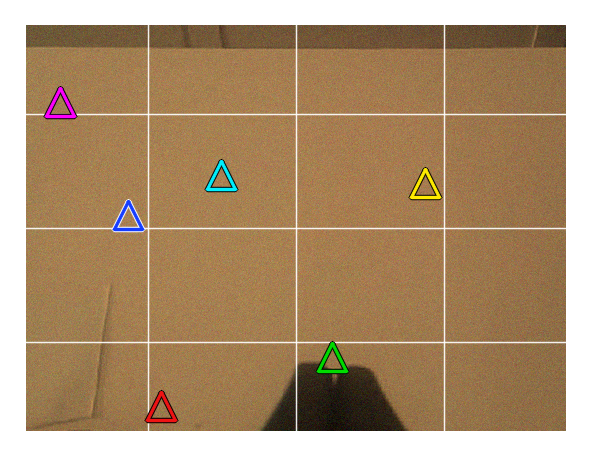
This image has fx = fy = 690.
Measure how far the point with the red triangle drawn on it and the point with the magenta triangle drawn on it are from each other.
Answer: 35.5 cm.
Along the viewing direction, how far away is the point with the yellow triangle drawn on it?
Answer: 56.4 cm.
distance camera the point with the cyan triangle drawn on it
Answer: 59.3 cm.
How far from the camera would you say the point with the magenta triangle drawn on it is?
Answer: 68.2 cm.
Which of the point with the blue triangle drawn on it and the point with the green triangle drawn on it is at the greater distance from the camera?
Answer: The point with the blue triangle drawn on it.
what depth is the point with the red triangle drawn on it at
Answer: 45.6 cm.
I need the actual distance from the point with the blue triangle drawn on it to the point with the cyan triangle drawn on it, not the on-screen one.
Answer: 8.3 cm.
